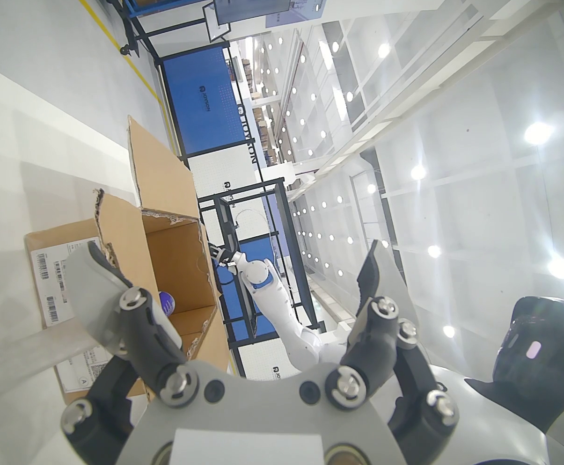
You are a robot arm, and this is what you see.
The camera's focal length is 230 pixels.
Range to the surface at (186, 214)? No need to be exact. -> 45 centimetres.
What's the 3D distance the surface at (159, 95) to the surface at (156, 224)? No need to be exact. -> 350 centimetres.
closest to cam between the surface at (466, 292) and the surface at (156, 224)? -> The surface at (156, 224).
Tell me the distance from the camera to the surface at (159, 95). No need to be exact. -> 297 centimetres.
what depth is the surface at (474, 398) at
No need to be exact. -> 42 centimetres.
quick q: the surface at (216, 155) under 200 centimetres from the cam? Reply YES or NO. -> NO.
